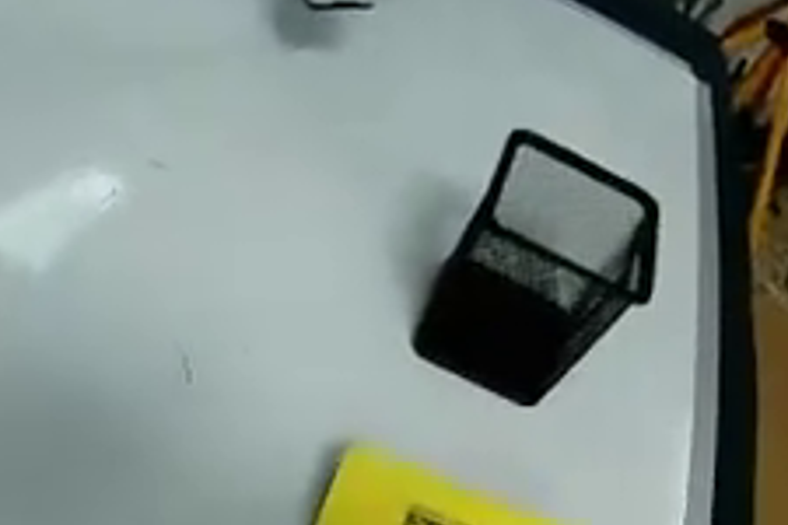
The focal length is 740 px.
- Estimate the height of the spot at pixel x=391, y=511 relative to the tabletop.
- 0.022 meters
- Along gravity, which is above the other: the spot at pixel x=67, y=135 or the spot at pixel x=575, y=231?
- the spot at pixel x=575, y=231
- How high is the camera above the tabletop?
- 0.287 meters
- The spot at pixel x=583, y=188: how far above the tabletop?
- 0.088 meters
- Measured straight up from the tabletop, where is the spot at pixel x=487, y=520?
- 0.024 meters
